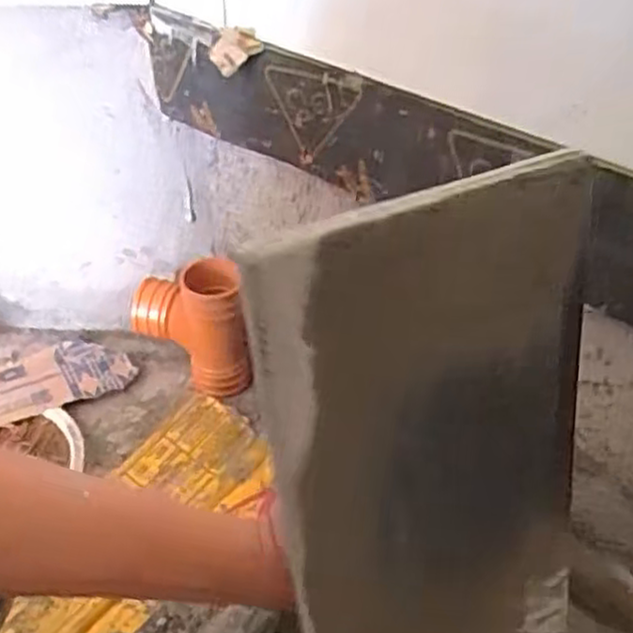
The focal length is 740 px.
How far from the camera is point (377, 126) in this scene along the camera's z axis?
561mm

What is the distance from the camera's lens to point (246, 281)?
235 millimetres

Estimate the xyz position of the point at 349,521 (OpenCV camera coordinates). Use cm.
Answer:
(1.4, 8.8, 31.6)

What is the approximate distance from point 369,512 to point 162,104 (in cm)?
52.0

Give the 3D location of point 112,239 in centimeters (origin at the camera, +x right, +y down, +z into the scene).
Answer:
(-22.9, -8.7, 82.8)

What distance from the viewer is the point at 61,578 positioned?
0.356 meters

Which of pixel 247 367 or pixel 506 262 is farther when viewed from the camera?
pixel 247 367

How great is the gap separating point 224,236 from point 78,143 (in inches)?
6.95

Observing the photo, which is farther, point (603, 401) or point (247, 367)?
point (247, 367)

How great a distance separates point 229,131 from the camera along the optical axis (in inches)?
26.16

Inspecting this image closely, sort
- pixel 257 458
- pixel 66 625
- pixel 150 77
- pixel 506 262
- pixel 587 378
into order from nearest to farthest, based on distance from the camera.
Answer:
pixel 506 262, pixel 587 378, pixel 66 625, pixel 150 77, pixel 257 458

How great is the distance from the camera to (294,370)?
250mm

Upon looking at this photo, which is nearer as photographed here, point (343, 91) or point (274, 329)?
point (274, 329)

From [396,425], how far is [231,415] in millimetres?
518

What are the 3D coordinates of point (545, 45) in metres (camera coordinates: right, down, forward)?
(0.162, -0.192, 0.542)

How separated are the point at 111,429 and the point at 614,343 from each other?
1.694ft

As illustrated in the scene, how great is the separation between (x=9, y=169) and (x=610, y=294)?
2.012 feet

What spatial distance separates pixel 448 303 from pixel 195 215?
0.567 metres

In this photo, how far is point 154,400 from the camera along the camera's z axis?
0.818 meters

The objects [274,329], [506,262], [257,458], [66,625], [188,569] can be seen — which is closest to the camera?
[274,329]

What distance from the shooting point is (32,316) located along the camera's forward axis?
2.916 feet

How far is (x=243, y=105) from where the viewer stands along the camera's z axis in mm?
635

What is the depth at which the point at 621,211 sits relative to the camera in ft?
1.447
